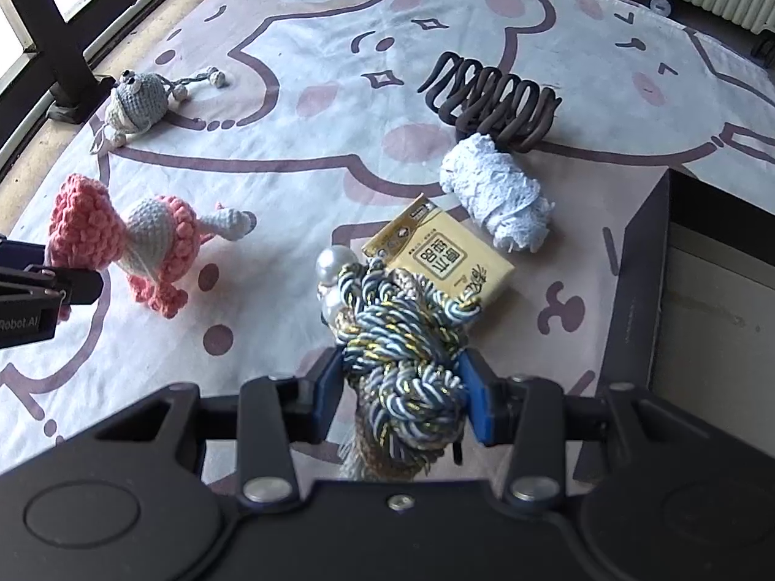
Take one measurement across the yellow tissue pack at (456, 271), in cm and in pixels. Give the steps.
True size ≈ 7.6 cm
Edge pixels: (390, 221), (495, 300)
Size in the image = √((495 - 390)² + (300 - 221)²) = 131 px
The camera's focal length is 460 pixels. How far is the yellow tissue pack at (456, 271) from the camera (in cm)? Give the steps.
Depth = focal length × true size / size in the image = 460 × 7.6 / 131 = 26.7 cm
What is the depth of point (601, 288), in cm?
27.4
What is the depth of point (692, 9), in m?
0.75
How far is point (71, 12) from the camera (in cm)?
40.0
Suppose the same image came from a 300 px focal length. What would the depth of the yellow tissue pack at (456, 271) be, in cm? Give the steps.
Depth = focal length × true size / size in the image = 300 × 7.6 / 131 = 17.4 cm
